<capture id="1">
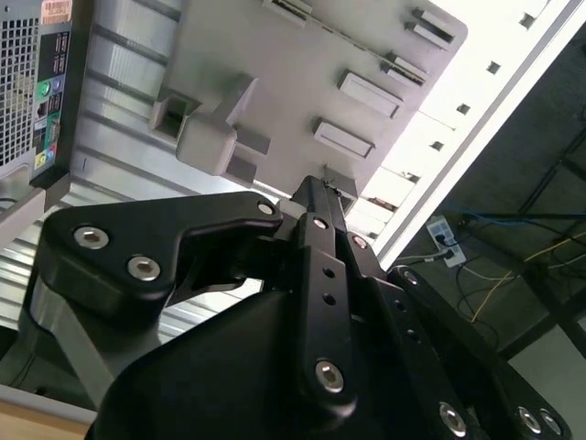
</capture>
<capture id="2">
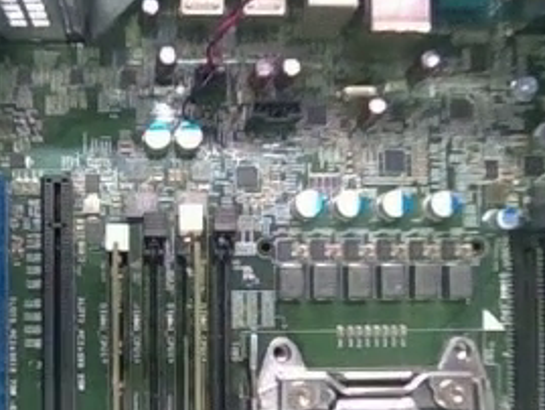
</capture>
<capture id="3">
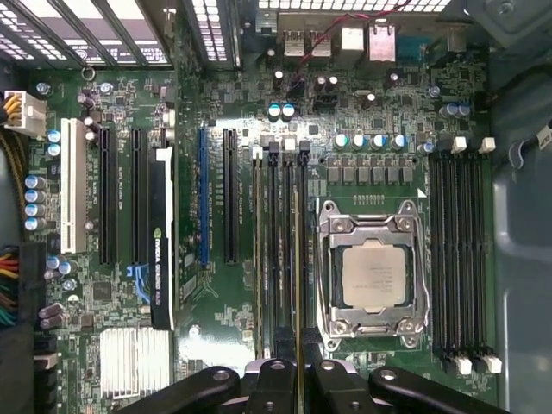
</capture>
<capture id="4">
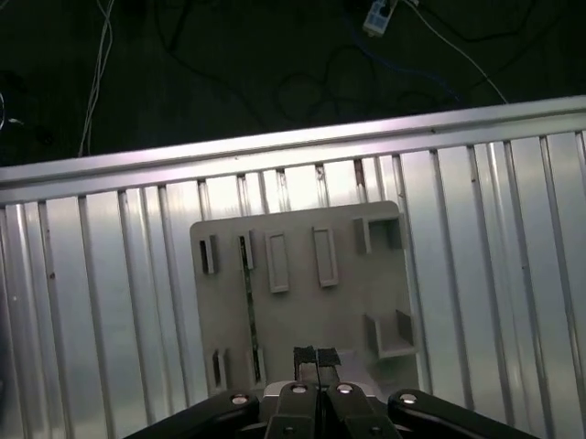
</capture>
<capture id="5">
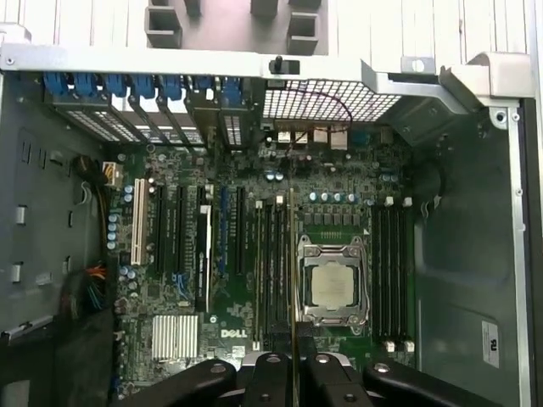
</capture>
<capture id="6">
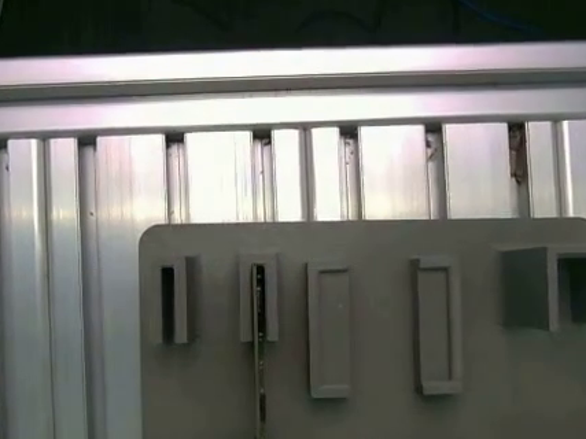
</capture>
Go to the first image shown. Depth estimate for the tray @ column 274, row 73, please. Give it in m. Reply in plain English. About 0.316 m from the camera.
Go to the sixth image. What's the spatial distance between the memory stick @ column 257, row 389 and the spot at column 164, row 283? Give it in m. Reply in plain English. The distance is about 0.060 m.
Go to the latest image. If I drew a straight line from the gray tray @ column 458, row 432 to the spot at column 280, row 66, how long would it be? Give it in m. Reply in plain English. The distance is about 0.184 m.
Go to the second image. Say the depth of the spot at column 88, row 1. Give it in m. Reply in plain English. The depth is 0.242 m.
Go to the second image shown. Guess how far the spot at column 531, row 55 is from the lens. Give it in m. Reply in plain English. The depth is 0.269 m.
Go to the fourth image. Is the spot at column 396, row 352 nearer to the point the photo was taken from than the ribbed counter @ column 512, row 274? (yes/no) yes
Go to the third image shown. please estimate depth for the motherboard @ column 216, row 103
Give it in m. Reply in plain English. Approximately 0.235 m.
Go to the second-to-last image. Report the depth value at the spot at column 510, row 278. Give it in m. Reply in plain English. 0.220 m.
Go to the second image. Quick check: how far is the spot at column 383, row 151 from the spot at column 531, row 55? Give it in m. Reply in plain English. I get 0.057 m.
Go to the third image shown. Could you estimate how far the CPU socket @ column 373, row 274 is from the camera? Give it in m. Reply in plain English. Somewhere near 0.230 m.
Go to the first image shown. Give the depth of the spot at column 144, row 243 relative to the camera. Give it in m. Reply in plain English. Roughly 0.077 m from the viewpoint.
